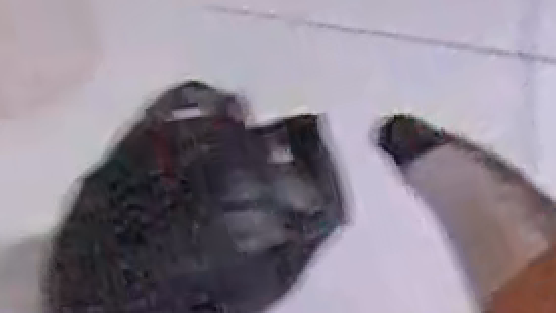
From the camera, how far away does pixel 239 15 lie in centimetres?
118.0

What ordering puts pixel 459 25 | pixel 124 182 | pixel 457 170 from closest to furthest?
pixel 457 170 → pixel 124 182 → pixel 459 25

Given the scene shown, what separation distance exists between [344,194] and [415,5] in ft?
1.592

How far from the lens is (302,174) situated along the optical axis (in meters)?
0.746

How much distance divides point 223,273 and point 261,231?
40mm

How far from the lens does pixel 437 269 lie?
2.569 ft

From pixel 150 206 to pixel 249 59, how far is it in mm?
517

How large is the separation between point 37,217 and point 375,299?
0.463 m

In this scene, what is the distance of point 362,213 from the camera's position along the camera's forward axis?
0.770 m

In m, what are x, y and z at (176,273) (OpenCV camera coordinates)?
(-0.066, 0.077, 0.761)

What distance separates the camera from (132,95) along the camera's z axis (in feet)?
3.939

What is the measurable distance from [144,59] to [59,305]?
0.436 metres

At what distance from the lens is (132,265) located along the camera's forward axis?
0.760 metres

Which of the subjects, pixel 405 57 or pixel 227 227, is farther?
pixel 405 57

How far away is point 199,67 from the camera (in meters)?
1.218

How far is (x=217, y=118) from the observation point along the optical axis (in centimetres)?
71.1

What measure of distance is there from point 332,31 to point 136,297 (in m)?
0.507

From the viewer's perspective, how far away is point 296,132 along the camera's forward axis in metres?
0.739

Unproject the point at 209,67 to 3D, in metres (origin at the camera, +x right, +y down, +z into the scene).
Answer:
(-0.073, -0.095, 1.227)

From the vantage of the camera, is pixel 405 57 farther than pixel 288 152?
Yes

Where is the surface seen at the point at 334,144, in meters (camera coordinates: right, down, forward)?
(0.037, -0.008, 0.756)

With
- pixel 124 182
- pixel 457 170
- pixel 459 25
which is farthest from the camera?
pixel 459 25

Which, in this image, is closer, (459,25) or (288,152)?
(288,152)
